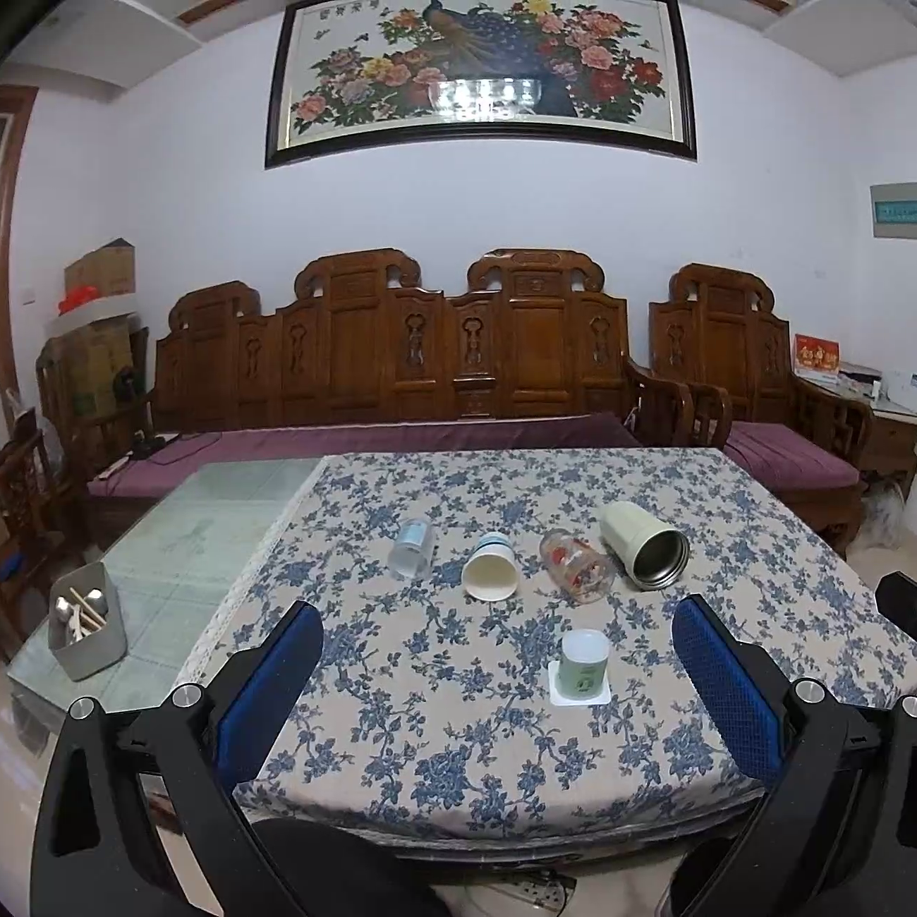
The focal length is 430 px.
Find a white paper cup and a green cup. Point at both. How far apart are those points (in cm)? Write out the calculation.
White paper cup: at (490, 574), depth: about 53.7 cm
Green cup: at (584, 660), depth: about 37.6 cm
Gap across the image: about 10.3 cm
Depth gap = 53.7 - 37.6 = 16.1 cm
Straight-line distance = sqrt(gap across the image^2 + depth gap^2) = sqrt(10.3^2 + 16.1^2) = 19.1 cm
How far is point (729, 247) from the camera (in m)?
1.474
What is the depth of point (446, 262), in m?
1.525
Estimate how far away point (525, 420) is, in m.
1.589
